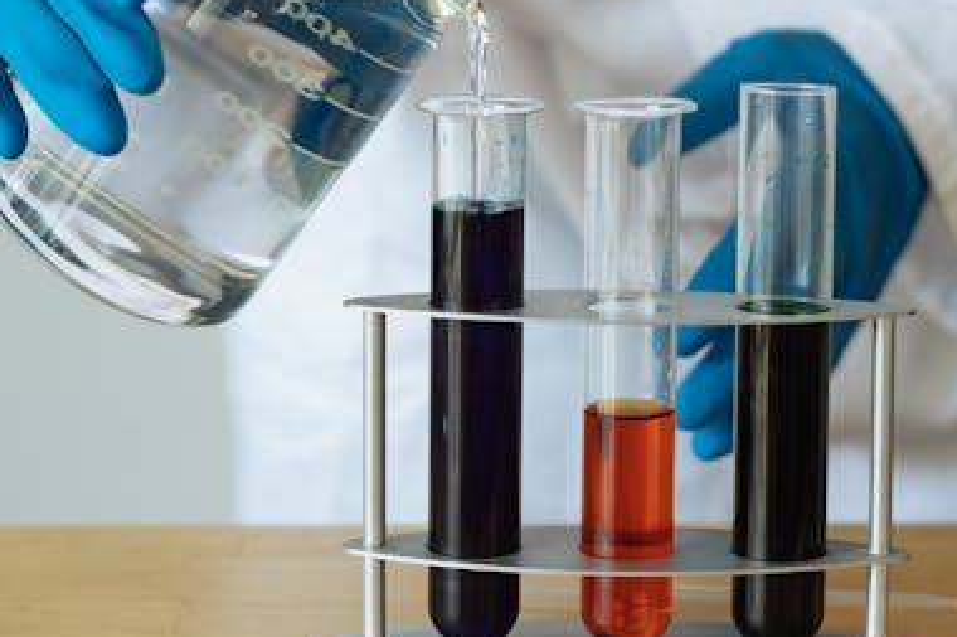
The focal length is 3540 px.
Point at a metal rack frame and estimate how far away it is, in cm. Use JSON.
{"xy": [562, 552], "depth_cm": 94.3}
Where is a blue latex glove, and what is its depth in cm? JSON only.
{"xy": [860, 202], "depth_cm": 109.0}
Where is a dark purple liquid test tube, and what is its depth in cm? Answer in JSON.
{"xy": [477, 368], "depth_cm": 93.9}
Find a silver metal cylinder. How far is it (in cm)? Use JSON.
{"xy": [880, 479], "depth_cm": 96.3}
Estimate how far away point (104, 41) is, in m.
0.905
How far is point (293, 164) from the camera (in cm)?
89.7
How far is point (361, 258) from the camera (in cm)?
124.4
